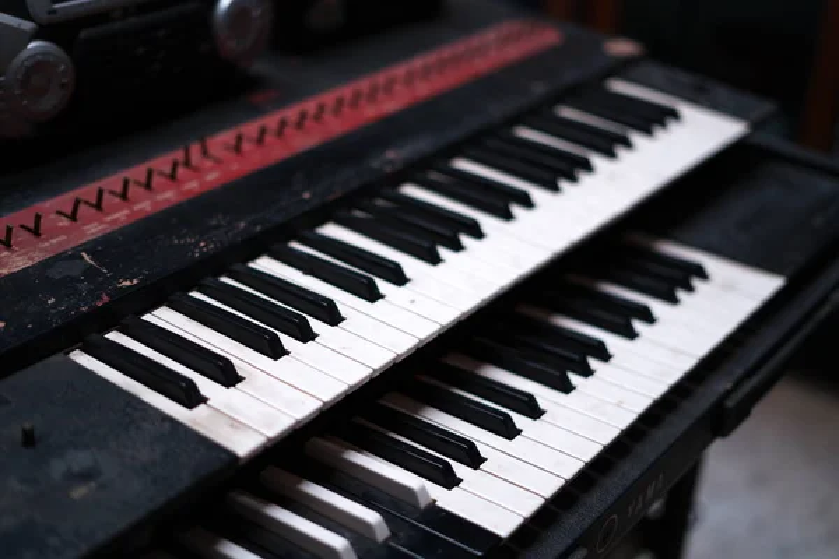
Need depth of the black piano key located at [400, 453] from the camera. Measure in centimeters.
Somewhere near 91.2 centimeters.
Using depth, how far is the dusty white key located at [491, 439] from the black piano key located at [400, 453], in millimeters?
Close to 56 millimeters.
